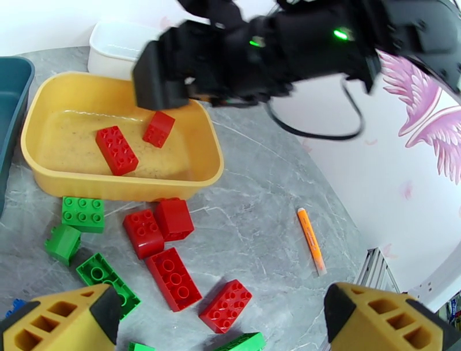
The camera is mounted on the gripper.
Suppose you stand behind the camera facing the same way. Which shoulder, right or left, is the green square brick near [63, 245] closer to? left
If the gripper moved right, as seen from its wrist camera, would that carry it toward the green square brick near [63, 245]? no
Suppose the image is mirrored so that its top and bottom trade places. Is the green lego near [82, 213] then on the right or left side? left
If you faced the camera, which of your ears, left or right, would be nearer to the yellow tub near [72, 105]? right
